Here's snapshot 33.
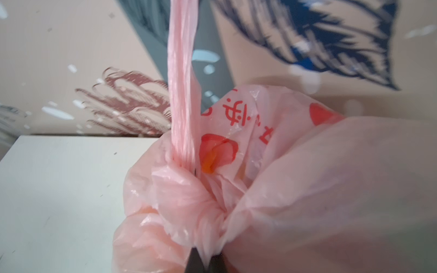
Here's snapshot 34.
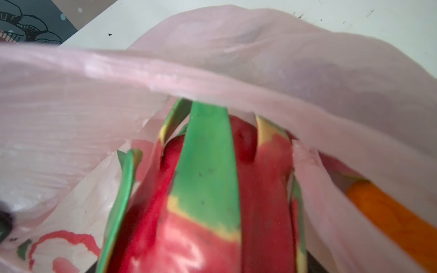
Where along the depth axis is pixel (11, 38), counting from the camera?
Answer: 28.2 centimeters
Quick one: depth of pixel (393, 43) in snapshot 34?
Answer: 24.6 centimeters
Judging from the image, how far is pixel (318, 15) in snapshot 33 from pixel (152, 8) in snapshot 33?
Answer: 13.4 centimeters
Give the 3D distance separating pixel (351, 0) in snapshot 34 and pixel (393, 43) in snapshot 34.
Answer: 7.9 centimeters
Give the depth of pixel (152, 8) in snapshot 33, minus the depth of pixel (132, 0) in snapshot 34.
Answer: -13.8 centimeters
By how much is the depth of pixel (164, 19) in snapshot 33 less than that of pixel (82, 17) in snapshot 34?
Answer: 17.2 centimeters
